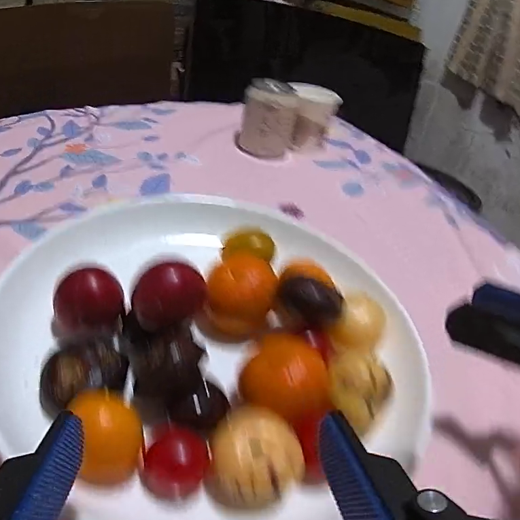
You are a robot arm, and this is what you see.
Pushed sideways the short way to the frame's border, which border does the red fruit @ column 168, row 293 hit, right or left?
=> left
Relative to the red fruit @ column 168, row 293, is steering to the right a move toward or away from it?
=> away from
